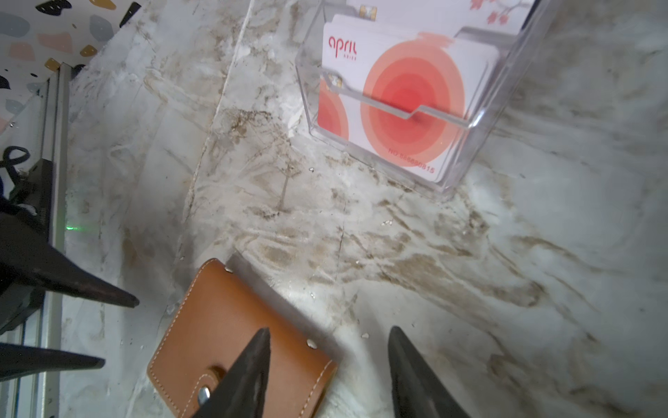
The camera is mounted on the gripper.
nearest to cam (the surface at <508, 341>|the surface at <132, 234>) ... The surface at <508, 341>.
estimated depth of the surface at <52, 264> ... 0.134 m.
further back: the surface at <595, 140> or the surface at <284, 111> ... The surface at <284, 111>.
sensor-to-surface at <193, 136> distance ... 0.224 m.
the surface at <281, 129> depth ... 0.186 m.
